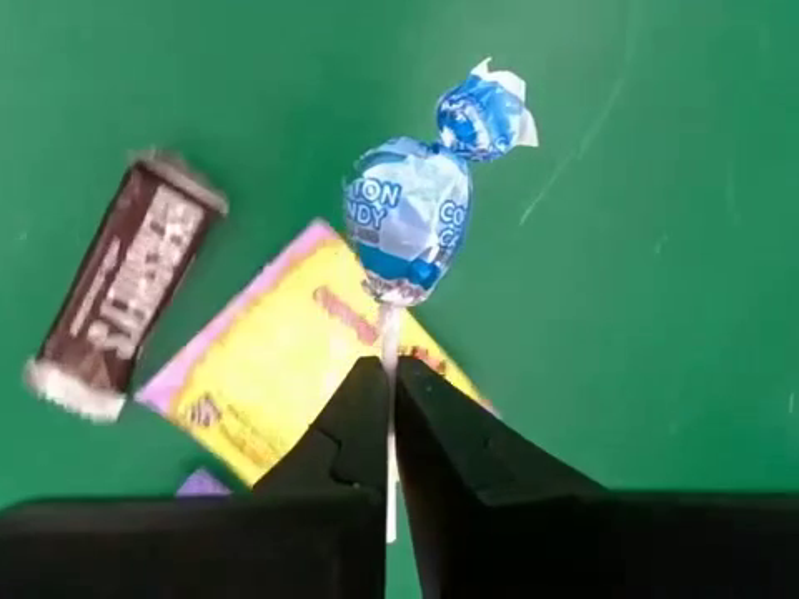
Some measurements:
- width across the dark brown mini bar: 2.7 cm.
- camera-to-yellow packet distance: 15.8 cm.
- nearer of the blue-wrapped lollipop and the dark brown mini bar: The blue-wrapped lollipop.
